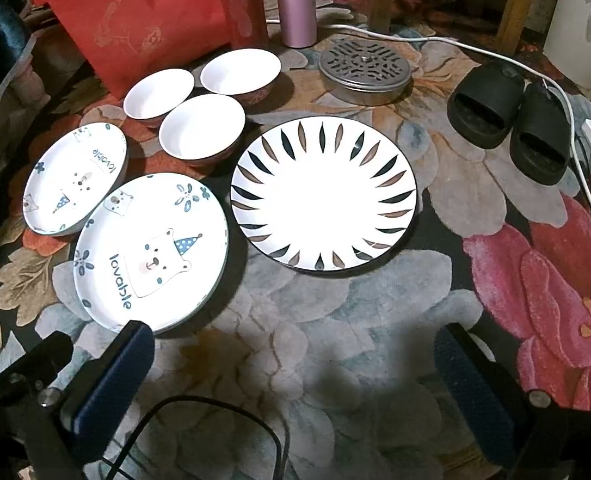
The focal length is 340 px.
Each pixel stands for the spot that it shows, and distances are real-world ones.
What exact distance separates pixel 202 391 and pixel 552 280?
1.344ft

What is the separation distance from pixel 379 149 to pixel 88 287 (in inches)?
14.52

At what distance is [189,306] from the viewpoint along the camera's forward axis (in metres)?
0.311

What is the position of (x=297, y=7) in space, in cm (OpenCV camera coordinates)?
(0.5, -37.0, 44.0)

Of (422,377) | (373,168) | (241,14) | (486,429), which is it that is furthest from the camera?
(241,14)

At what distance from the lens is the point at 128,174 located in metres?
0.411

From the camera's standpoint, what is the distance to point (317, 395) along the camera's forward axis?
285 millimetres

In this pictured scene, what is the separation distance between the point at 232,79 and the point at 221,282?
30.7 centimetres

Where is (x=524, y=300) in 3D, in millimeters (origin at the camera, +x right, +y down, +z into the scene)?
(256, 68, 307)

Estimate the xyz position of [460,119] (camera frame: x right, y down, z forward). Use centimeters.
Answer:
(22.6, -16.4, 39.8)

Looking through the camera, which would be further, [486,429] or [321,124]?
[321,124]

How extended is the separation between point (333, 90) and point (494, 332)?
37.4cm

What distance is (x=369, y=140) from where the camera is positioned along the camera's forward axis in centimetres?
38.3

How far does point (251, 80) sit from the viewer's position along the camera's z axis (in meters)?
0.451

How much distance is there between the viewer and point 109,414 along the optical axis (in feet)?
0.250

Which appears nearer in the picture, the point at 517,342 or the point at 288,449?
the point at 288,449

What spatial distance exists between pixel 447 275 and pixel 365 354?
0.397 feet

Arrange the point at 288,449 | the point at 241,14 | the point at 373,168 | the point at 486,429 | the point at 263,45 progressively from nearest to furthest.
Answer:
the point at 486,429 < the point at 288,449 < the point at 373,168 < the point at 241,14 < the point at 263,45

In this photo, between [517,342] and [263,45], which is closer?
[517,342]

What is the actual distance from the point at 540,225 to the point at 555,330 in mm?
136

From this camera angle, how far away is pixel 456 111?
40.5 centimetres

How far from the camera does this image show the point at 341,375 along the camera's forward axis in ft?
0.958

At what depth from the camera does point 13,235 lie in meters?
0.383
